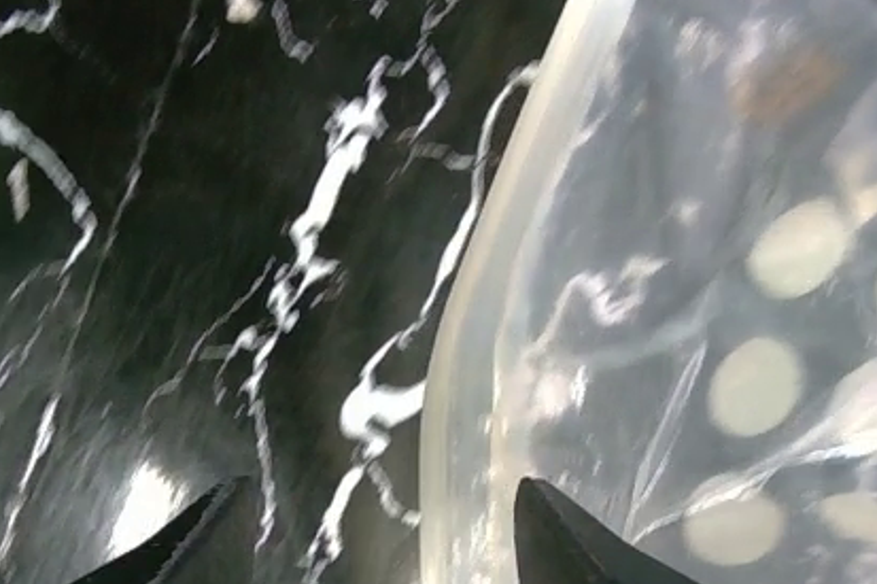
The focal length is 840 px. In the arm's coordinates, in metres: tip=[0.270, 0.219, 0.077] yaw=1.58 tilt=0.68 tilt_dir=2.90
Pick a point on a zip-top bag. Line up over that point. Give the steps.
Zip-top bag: pixel (767, 338)
Going straight down, the gripper lands at: (333, 411)
Offset right in the image ≈ 0.126 m
Offset up in the image ≈ 0.014 m
Image right, in the arm's axes = (cos(yaw), sin(yaw)) = (cos(1.58), sin(1.58)) = (-0.009, 1.000)
Image up, in the arm's axes = (-sin(yaw), cos(yaw)) = (-1.000, -0.009)
Move = offset right × image right + offset up × image up = 0.126 × (-0.009, 1.000) + 0.014 × (-1.000, -0.009) = (-0.015, 0.126) m
Target = tip + move = (0.270, 0.219) + (-0.015, 0.126) = (0.255, 0.345) m
Distance to move = √((-0.015)² + 0.126²) = 0.127 m
Already lined up (within 0.02 m)? 0.127 ≥ 0.02, so no
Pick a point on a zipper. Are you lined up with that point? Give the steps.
Zipper: pixel (453, 447)
Going straight down, the gripper lands at: (333, 411)
Offset right in the image ≈ 0.032 m
Offset up in the image ≈ -0.012 m
Image right, in the arm's axes = (cos(yaw), sin(yaw)) = (cos(1.58), sin(1.58)) = (-0.009, 1.000)
Image up, in the arm's axes = (-sin(yaw), cos(yaw)) = (-1.000, -0.009)
Move = offset right × image right + offset up × image up = 0.032 × (-0.009, 1.000) + (-0.012) × (-1.000, -0.009) = (0.012, 0.032) m
Target = tip + move = (0.270, 0.219) + (0.012, 0.032) = (0.282, 0.251) m
Distance to move = √(0.012² + 0.032²) = 0.034 m
Lined up (within 0.02 m)? 0.034 ≥ 0.02, so no
